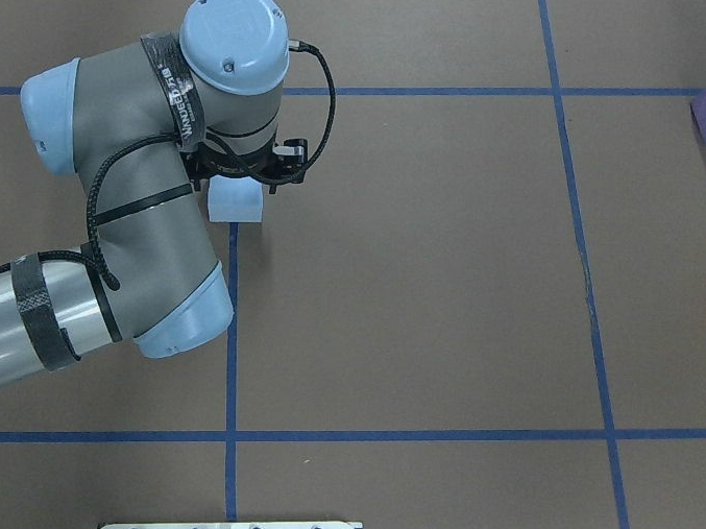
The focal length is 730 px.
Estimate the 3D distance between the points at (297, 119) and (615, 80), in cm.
40.1
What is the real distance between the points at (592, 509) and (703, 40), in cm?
59.5
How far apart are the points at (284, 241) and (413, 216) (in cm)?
15.4
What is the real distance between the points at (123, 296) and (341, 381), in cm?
36.0
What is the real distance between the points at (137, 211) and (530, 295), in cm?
51.1
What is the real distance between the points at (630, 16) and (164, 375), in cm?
73.6
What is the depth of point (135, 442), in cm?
75.6
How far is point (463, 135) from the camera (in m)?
0.89
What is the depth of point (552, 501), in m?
0.74
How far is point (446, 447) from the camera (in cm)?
75.8
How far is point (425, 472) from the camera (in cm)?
74.8
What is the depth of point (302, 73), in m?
0.91
